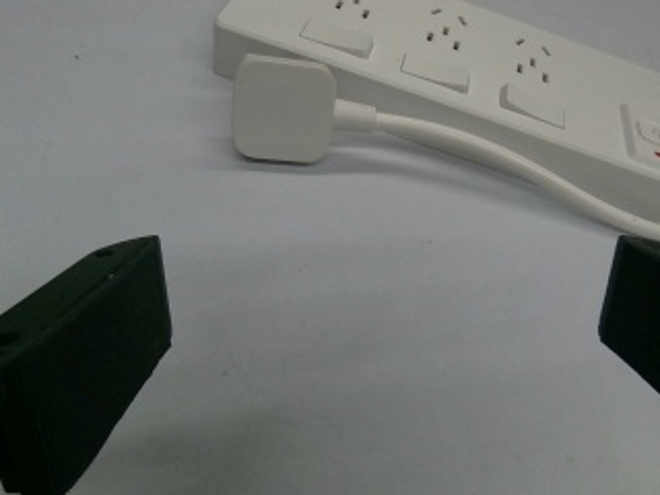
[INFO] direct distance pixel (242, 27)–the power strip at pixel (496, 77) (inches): 4.3
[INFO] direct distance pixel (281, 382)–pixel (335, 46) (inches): 5.3
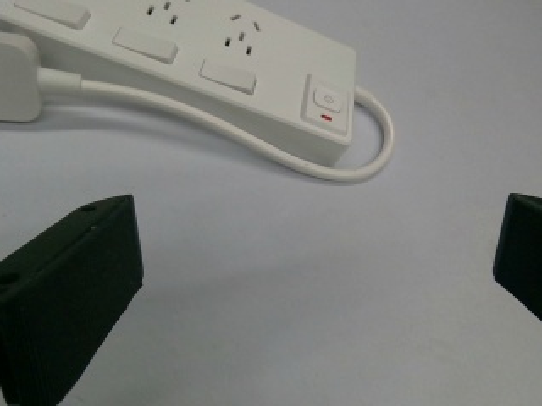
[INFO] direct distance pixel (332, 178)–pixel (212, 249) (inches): 3.3
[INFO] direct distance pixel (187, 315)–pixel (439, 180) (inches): 7.6
